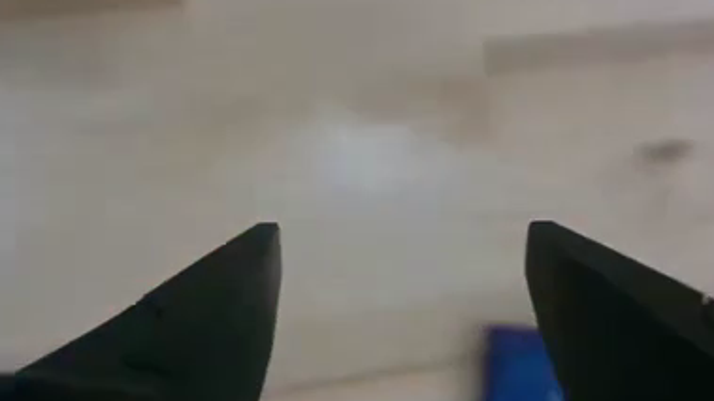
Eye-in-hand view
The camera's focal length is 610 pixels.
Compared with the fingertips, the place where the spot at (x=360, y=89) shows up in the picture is higher.
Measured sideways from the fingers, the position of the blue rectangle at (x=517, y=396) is 5 centimeters right.
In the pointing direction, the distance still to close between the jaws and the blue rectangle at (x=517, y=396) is 8 centimeters.
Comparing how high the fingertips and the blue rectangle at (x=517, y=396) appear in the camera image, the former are higher.
